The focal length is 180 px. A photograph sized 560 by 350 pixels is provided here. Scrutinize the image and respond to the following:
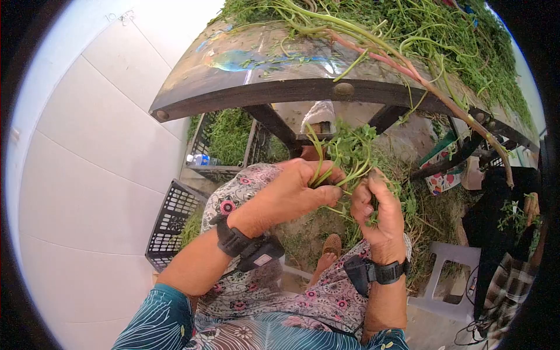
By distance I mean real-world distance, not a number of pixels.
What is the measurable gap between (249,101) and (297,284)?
0.856m

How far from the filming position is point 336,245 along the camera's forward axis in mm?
790

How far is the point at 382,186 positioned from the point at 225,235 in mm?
204

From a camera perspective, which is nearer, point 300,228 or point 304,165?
point 304,165

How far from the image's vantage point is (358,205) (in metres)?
0.225

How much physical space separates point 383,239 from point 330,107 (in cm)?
46.7

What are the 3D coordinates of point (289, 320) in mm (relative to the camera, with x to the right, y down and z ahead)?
(18, 246, 244)

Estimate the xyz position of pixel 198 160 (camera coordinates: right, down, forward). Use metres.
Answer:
(-0.411, -0.101, 0.846)

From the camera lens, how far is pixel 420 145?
87.2 centimetres

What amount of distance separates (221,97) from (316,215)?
756 mm

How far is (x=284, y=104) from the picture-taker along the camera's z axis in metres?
1.101

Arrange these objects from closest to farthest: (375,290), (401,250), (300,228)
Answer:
(401,250), (375,290), (300,228)

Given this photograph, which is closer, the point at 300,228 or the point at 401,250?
the point at 401,250

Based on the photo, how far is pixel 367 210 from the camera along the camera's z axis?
8.55 inches

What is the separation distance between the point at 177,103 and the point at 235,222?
237mm

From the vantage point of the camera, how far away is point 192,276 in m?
0.199

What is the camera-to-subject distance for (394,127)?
35.33 inches

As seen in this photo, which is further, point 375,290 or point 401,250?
point 375,290

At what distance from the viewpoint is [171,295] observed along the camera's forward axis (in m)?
0.178

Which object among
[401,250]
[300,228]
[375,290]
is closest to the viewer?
[401,250]

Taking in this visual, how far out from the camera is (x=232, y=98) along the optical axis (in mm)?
259

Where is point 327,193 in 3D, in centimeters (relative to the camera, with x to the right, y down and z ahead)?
(5.8, 1.6, 20.8)

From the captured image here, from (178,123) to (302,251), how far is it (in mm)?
1164
